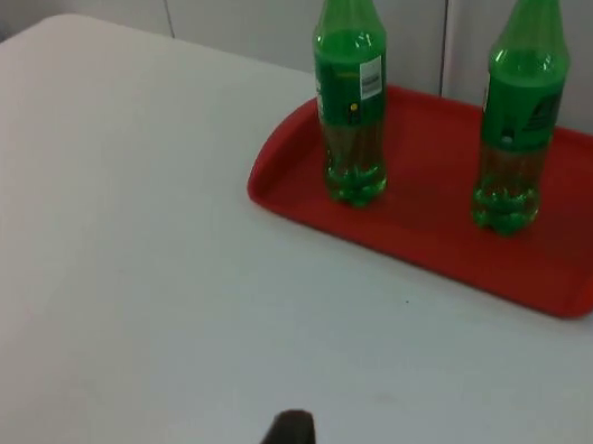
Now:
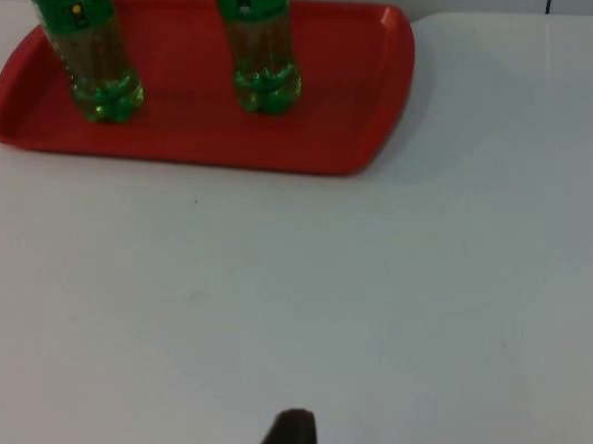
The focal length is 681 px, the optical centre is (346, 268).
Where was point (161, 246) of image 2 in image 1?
[366, 338]
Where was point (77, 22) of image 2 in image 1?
[351, 118]
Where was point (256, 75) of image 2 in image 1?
[493, 195]
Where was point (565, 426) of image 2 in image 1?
out of view
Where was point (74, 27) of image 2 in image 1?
[347, 122]
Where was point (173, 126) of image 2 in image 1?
[403, 222]
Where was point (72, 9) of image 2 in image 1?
[350, 106]
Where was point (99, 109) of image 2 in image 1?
[343, 192]
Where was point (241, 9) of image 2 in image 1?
[504, 138]
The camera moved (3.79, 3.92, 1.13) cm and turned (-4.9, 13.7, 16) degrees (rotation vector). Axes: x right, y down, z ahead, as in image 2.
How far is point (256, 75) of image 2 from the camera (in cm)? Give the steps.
In image 1: (493, 195)
Lens distortion: small
Corrected for the turn = (493, 195) rotated by (4.9, -13.7, -16) degrees = (297, 123)
Disparity in y = 123 − 75 = 48 px
Pixels from centre = 123 − 268 = -145 px
Depth = (focal length × move down − pixels from centre × move ahead) / disparity = (681 × 3.92 − (-145) × 1.13) / 48 = (2669.52 − (-163.85)) / 48 = 2833.37 / 48 = 59.0 cm
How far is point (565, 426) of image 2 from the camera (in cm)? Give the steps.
In image 1: out of view, so can't triangulate
Depth ≈ 41.7 cm
